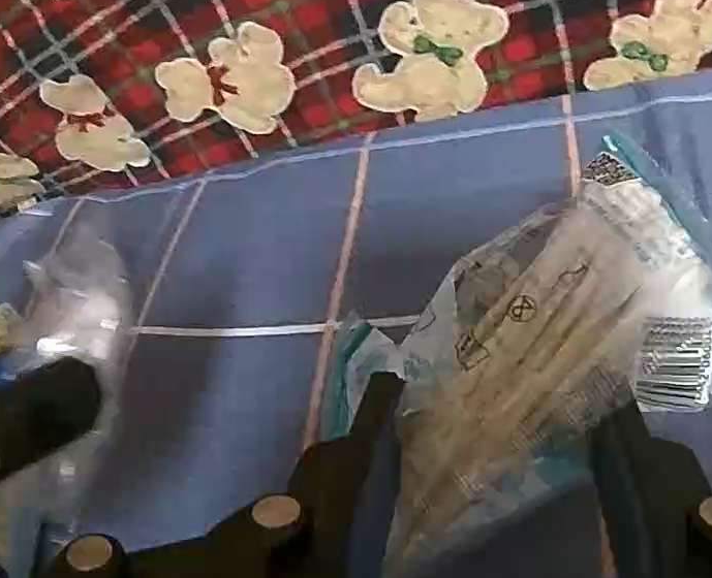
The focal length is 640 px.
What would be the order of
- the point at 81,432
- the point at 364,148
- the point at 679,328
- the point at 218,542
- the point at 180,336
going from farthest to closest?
the point at 364,148 → the point at 180,336 → the point at 81,432 → the point at 679,328 → the point at 218,542

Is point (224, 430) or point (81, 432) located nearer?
point (81, 432)

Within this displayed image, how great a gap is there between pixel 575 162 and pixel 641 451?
167mm

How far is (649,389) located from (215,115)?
0.261 meters

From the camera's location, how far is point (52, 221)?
352mm

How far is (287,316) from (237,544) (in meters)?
0.163

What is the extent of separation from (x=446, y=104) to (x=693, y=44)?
117 millimetres

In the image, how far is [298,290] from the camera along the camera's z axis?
0.246m

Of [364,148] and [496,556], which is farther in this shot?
[364,148]

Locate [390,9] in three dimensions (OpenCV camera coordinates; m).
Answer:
(0.011, -0.117, 0.250)

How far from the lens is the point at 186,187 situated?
1.058 ft

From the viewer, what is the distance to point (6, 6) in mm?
250

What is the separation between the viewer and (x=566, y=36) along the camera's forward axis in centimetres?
24.5

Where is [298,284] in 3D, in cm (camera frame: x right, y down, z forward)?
(-2.3, -0.2, 24.8)

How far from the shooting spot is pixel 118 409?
23.9cm

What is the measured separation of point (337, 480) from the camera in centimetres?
9.2

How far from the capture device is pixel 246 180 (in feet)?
1.001

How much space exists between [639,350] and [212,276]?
20.1cm

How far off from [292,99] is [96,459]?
0.184 metres

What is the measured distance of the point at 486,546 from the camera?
6.23 inches

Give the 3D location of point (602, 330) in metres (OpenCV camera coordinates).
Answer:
(0.044, 0.008, 0.108)

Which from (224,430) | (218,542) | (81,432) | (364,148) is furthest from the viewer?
(364,148)

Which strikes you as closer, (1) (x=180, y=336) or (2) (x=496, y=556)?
(2) (x=496, y=556)
